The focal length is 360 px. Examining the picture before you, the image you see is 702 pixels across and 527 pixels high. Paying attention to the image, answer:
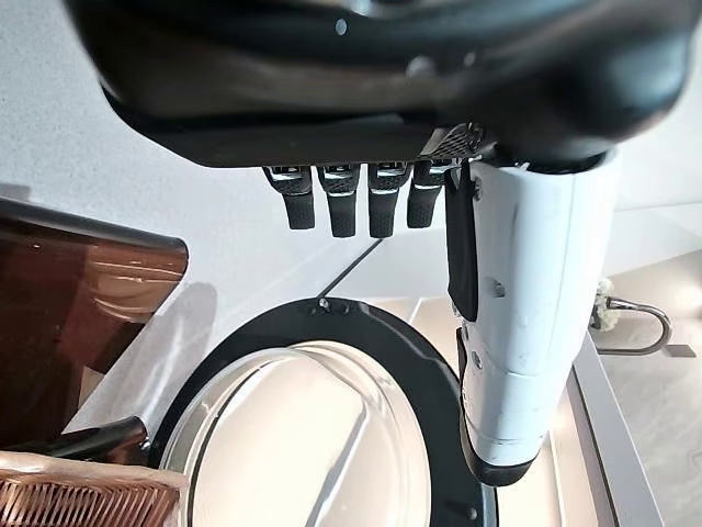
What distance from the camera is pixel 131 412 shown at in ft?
1.947

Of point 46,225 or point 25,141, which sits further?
point 25,141

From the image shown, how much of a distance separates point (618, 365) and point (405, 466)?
112.5cm

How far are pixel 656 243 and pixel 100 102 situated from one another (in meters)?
1.632

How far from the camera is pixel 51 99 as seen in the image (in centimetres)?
50.8

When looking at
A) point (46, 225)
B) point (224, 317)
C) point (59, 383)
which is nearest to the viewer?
point (46, 225)

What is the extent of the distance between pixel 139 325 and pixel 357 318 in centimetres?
23.4

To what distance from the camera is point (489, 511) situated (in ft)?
0.952

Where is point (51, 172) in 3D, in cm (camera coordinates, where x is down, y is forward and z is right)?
(-12.4, 50.8, -44.8)

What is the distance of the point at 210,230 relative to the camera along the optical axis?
2.417ft

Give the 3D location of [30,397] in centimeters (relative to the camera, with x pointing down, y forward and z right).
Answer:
(14.1, 35.4, -33.4)

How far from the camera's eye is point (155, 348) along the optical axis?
630mm

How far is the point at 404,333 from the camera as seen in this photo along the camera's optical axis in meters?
0.415

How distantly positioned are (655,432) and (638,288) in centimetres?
57.6

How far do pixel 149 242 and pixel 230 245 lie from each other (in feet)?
1.536

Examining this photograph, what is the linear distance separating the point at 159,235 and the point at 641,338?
54.60 inches

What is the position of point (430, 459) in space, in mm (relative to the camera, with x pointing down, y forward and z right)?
(183, 323, 63)

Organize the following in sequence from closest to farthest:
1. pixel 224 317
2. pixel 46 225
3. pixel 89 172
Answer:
pixel 46 225 < pixel 89 172 < pixel 224 317

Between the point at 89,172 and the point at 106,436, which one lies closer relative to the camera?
the point at 106,436

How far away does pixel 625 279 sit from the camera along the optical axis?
1.349m

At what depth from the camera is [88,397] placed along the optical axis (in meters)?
0.392

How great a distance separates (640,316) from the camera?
3.884 ft
